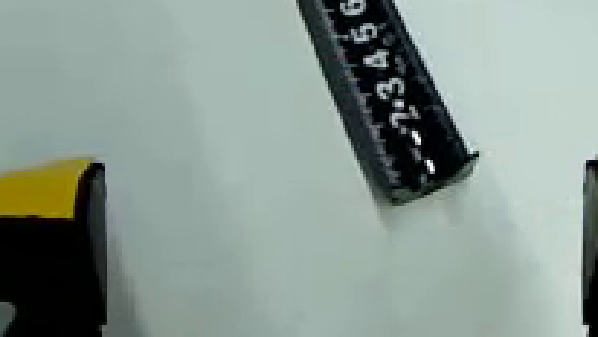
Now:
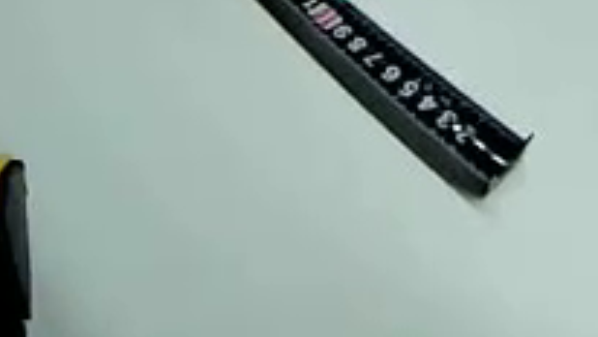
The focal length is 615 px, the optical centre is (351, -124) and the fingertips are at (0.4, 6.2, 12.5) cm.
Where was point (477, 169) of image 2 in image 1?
[394, 172]
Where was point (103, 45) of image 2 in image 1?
out of view
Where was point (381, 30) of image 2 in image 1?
out of view
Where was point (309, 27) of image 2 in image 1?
out of view
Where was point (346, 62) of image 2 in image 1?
out of view
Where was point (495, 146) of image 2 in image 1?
[433, 148]
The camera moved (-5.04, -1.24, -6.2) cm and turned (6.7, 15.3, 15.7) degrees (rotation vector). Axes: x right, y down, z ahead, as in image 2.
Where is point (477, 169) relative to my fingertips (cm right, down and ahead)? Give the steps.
In image 1: (394, 172)
Lens distortion: noticeable, but triangulation still works here
With the camera's turn undone = (394, 172) rotated by (-6.7, -15.3, -15.7) degrees = (323, 264)
Parallax in x = 323 - 477 = -154 px
Pixels from centre = 323 - 351 = -28 px
Depth = (focal length × move right - pixels from centre × move ahead) / parallax = (615 × (-5.04) - (-28) × (-6.2)) / (-154) = (-3099.6 - 173.6) / (-154) = -3273.2 / (-154) = 21.3 cm
Right of the camera ≈ 4.8 cm
Down from the camera ≈ 11.2 cm
Offset = (right, down, depth) - fingertips = (4.8, 11.2, 21.3) - (0.4, 6.2, 12.5) = (4.4, 5.0, 8.8) cm
Between the fingers? no
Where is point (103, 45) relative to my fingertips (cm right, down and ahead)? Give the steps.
In image 1: out of view, so can't triangulate
Depth by eye ≈ 26.7 cm
Right of the camera ≈ -11.8 cm
Down from the camera ≈ 8.0 cm
Offset = (right, down, depth) - fingertips = (-11.8, 8.0, 26.7) - (0.4, 6.2, 12.5) = (-12.2, 1.8, 14.2) cm
Between the fingers? no
